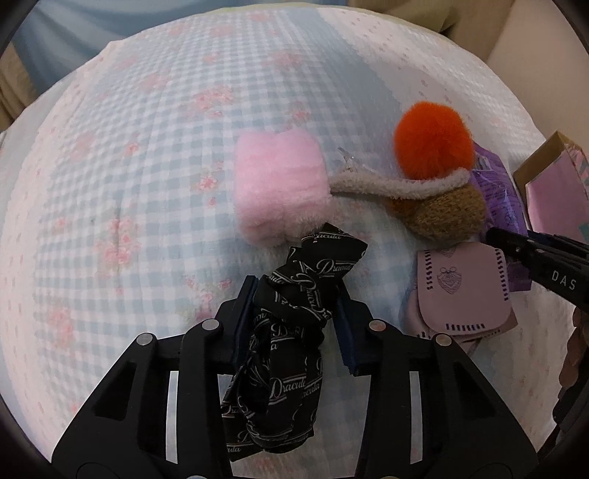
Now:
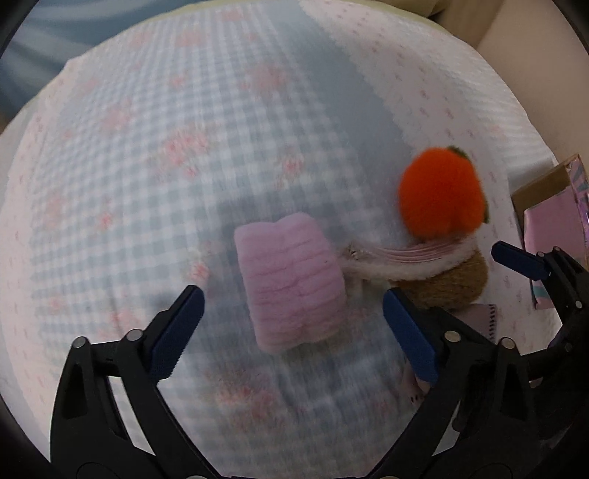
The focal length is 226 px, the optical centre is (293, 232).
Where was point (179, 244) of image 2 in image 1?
[194, 162]
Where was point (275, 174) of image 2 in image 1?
[285, 118]
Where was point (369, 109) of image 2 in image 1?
[371, 86]
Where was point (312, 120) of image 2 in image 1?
[321, 88]
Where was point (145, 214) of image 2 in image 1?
[170, 141]
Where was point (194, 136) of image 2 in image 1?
[221, 93]
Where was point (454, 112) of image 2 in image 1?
[452, 100]
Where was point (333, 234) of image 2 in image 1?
[332, 163]
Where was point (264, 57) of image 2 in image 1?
[285, 47]
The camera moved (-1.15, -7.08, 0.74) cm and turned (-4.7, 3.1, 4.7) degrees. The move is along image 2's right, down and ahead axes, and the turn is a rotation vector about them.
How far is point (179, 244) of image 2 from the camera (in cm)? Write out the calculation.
Same point in image 1: (194, 162)
Lens distortion: too large to triangulate
Estimated depth ≈ 14.7 cm
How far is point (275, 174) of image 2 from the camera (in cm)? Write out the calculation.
Same point in image 1: (285, 118)
Lens distortion: too large to triangulate
Estimated depth ≈ 16.7 cm
